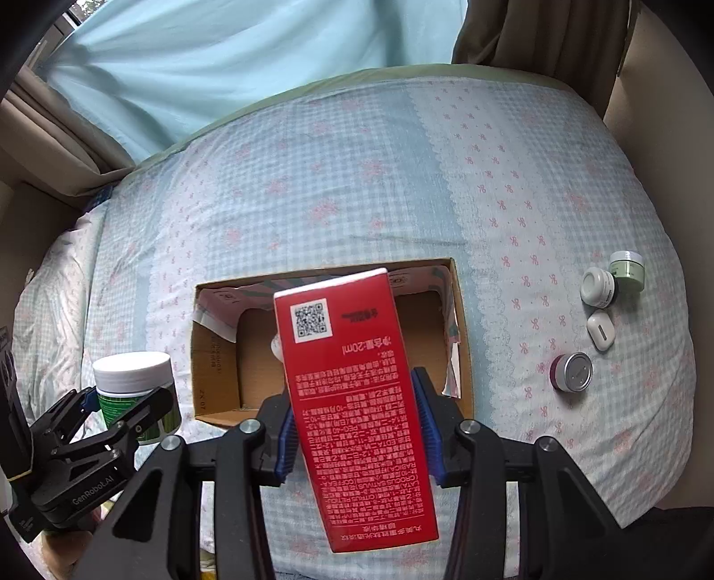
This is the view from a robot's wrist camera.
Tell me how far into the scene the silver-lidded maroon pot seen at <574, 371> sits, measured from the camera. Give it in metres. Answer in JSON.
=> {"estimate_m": 0.261}
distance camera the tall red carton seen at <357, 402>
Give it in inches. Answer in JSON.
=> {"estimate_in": 3.2}
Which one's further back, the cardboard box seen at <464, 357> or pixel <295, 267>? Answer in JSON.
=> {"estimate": "pixel <295, 267>"}
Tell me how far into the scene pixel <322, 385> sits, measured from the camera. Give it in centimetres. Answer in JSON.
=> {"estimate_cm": 8.2}
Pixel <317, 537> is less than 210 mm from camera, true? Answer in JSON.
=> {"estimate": false}
